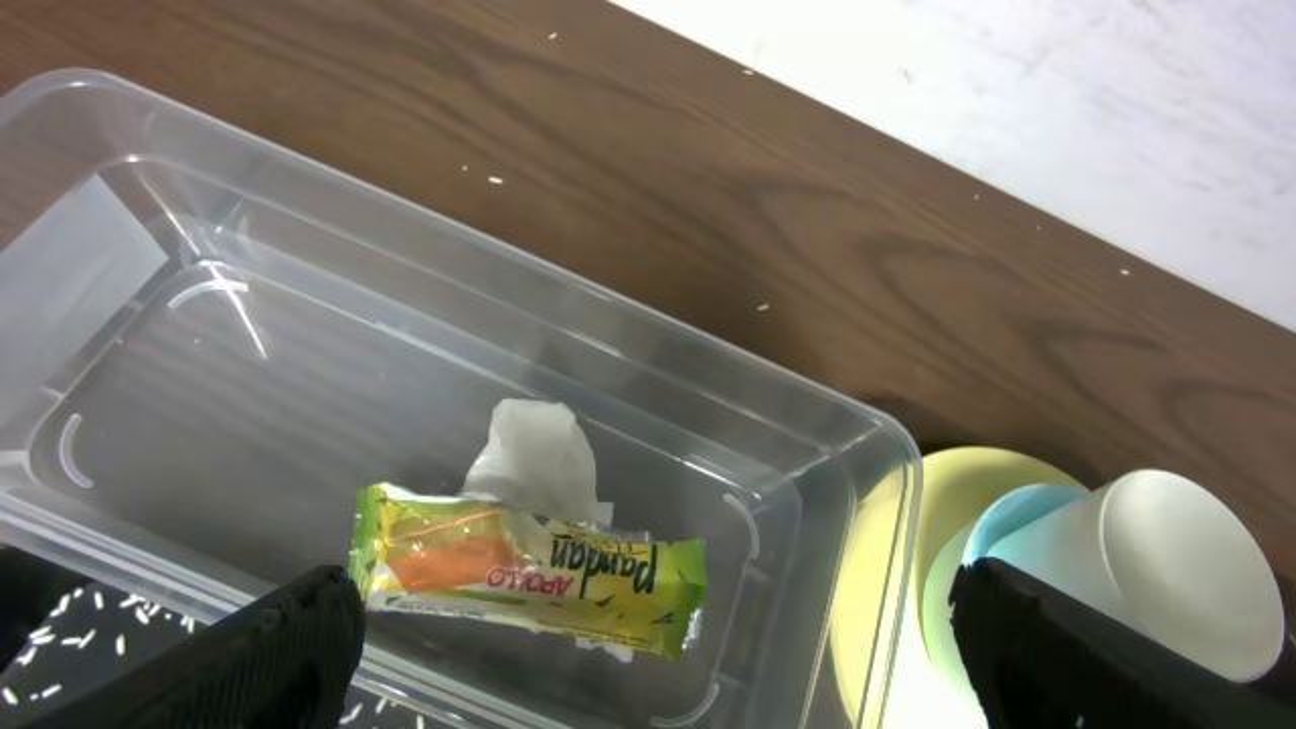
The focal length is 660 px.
longest side of the green-and-orange wrapper at (456, 555) (cm): 13
the green-and-orange wrapper at (456, 555) est. width (cm): 4
camera range to the green-and-orange wrapper at (456, 555) (cm): 24
